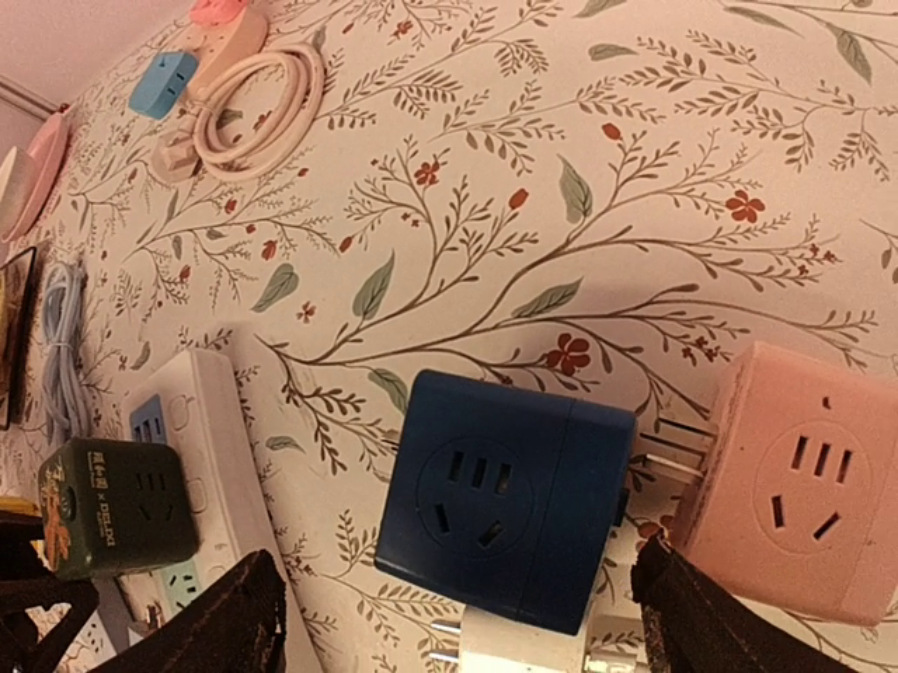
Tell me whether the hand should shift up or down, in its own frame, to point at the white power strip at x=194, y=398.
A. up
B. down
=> B. down
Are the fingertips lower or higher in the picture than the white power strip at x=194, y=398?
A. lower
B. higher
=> A. lower
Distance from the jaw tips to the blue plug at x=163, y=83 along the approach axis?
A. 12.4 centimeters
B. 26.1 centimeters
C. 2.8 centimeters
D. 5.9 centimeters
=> B. 26.1 centimeters
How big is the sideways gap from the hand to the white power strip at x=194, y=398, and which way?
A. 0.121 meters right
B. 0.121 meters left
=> B. 0.121 meters left
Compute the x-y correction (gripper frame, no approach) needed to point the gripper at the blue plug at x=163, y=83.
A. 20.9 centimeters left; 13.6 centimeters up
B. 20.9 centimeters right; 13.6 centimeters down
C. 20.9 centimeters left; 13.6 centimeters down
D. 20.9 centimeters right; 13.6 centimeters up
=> A. 20.9 centimeters left; 13.6 centimeters up
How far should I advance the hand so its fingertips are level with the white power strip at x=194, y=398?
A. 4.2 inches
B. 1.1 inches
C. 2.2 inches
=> A. 4.2 inches
